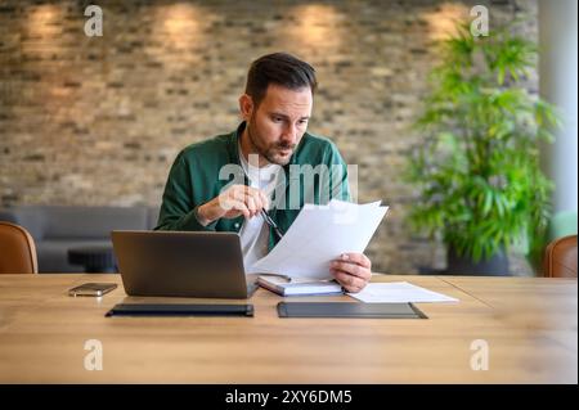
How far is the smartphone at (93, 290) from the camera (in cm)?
128.3
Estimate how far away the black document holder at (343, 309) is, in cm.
106.4
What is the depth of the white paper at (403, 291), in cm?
125.3
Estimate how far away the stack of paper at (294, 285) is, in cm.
128.4
